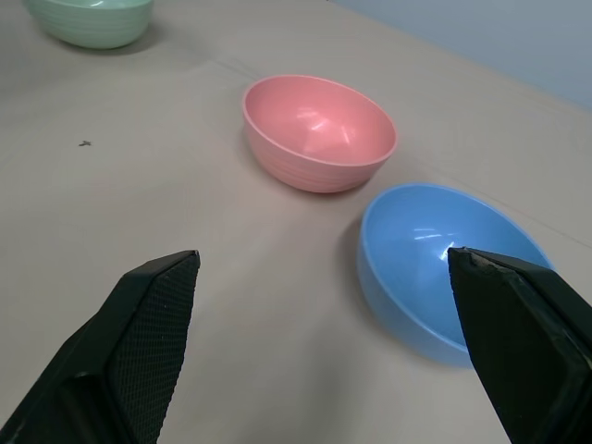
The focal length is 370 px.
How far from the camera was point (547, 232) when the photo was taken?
344 millimetres

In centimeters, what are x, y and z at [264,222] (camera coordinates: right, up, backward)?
(-2.0, -0.1, -27.5)

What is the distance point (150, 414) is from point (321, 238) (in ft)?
0.701

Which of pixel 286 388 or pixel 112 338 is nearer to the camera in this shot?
pixel 112 338

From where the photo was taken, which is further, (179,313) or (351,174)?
(351,174)

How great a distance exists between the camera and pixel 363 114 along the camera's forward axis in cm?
33.8

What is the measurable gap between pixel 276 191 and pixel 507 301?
0.776 ft

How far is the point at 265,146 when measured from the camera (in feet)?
0.877

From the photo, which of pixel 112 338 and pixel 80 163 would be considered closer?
pixel 112 338

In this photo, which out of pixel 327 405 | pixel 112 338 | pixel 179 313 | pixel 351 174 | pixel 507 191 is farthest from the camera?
pixel 507 191

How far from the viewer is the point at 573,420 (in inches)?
2.29

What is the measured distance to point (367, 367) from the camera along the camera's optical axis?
21.6 centimetres

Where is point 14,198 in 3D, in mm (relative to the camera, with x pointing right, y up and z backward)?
(-188, 16, -245)

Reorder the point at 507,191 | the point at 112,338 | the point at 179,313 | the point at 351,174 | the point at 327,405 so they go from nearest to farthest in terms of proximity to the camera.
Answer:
the point at 112,338 < the point at 179,313 < the point at 327,405 < the point at 351,174 < the point at 507,191

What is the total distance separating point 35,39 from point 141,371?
445 millimetres

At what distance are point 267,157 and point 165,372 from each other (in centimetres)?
21.7

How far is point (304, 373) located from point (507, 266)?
155 millimetres

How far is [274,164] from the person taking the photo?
0.278m

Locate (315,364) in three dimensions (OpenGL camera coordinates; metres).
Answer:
(0.014, -0.083, -0.211)

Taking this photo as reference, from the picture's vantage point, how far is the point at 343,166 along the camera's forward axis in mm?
257

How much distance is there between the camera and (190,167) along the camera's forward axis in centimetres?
29.8

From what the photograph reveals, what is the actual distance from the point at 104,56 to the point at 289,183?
261mm

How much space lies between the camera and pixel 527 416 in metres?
0.066
